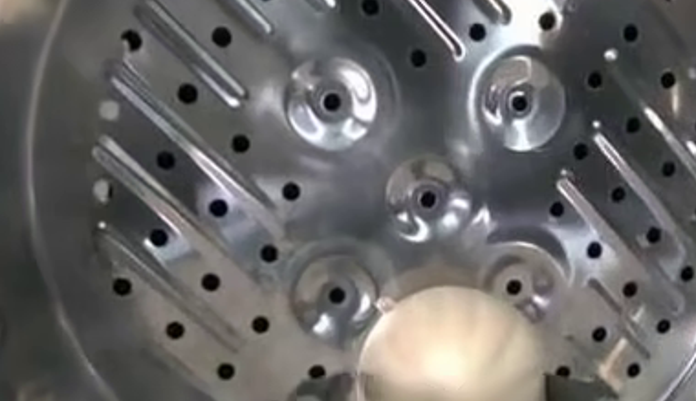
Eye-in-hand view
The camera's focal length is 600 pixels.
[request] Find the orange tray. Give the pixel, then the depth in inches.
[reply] No orange tray visible
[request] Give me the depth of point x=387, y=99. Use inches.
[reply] 9.9
